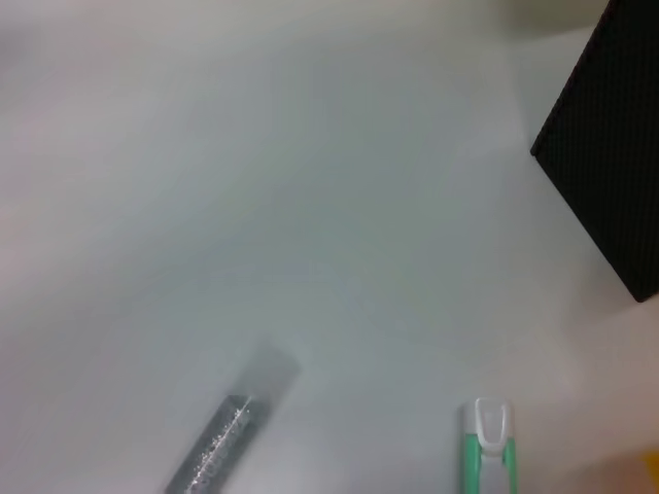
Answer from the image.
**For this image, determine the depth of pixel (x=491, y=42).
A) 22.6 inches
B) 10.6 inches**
B

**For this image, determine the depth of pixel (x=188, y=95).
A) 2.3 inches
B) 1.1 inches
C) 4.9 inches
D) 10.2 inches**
D

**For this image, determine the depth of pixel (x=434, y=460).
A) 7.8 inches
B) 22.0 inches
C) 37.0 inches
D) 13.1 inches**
A

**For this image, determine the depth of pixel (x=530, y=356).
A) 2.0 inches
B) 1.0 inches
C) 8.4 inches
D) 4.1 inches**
C

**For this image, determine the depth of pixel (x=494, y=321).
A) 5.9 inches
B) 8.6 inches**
B

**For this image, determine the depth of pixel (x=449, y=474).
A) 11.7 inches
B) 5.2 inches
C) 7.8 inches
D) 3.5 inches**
C

